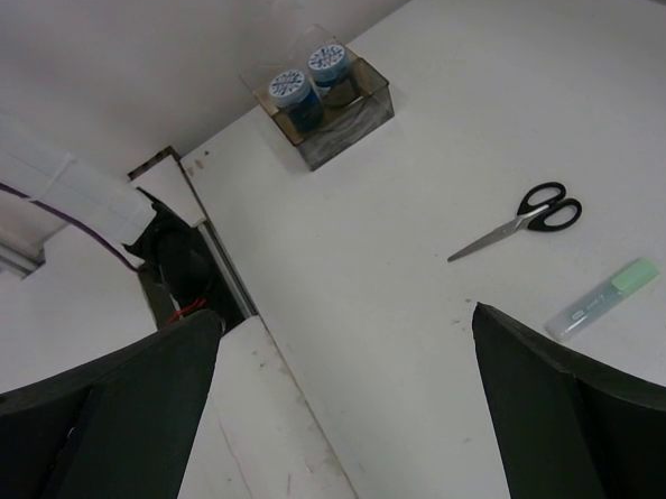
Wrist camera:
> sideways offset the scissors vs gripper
For the scissors: 201 millimetres to the right.
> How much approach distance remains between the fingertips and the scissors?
Close to 278 millimetres.
